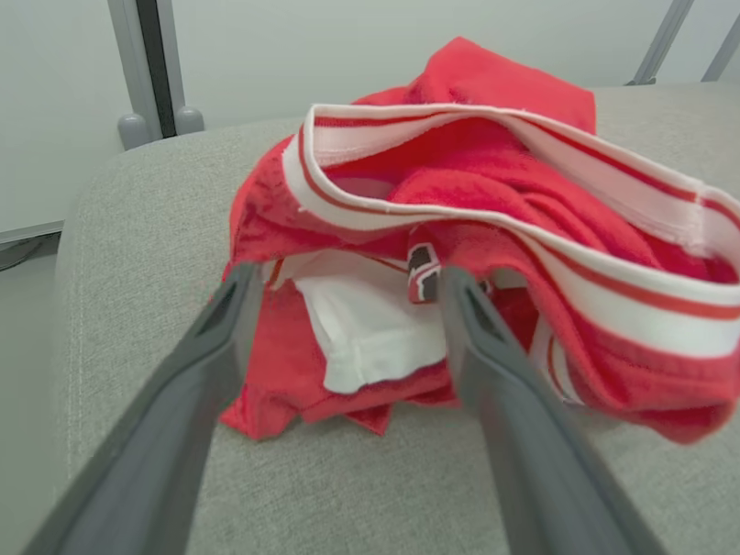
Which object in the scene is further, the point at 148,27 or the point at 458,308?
the point at 148,27

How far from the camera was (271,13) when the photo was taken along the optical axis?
2.023 feet

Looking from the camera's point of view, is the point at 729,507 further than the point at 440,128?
Yes

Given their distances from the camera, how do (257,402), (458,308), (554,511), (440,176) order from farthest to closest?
(257,402) > (440,176) > (458,308) > (554,511)

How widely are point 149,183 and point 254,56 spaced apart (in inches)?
15.95

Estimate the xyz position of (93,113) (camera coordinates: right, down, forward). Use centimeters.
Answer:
(-39.3, -23.3, 60.1)

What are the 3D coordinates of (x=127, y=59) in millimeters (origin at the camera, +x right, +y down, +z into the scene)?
(-330, -297, 575)

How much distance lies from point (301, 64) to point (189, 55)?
0.172 metres

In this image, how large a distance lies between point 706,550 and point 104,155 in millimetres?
775

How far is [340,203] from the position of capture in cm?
13.3

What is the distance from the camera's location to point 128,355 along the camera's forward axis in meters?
0.237

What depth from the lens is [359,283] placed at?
6.92 inches

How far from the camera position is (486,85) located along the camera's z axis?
194 millimetres

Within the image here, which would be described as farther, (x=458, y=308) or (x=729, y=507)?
(x=729, y=507)

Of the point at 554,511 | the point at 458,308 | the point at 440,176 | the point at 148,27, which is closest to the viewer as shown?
the point at 554,511

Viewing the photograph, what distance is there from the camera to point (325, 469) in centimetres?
19.8

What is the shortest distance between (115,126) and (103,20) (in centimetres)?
14.7

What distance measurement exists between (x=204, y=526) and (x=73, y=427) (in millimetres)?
94

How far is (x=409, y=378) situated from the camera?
0.587 feet

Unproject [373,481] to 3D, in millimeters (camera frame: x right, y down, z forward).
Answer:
(1, 88, 197)

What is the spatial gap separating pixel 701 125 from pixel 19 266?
100.2 cm

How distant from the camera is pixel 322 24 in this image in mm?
661

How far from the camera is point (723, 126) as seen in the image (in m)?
0.525
